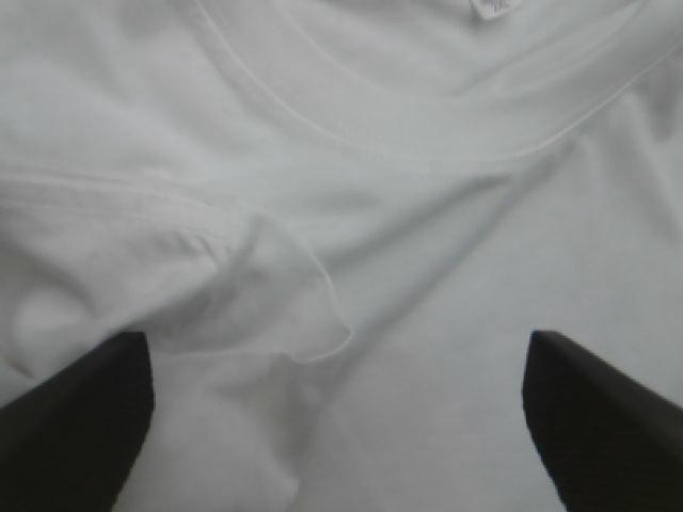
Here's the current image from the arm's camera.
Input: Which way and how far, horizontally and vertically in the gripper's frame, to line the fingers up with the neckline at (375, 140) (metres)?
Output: The gripper should go 0.011 metres to the right and 0.039 metres up.
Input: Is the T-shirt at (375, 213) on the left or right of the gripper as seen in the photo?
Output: Pretty sure it's right.
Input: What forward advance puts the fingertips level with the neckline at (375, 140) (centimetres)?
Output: Roughly 6.8 centimetres ahead of the tips.
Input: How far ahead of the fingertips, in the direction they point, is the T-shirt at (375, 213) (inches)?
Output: Estimated 2.4 inches.
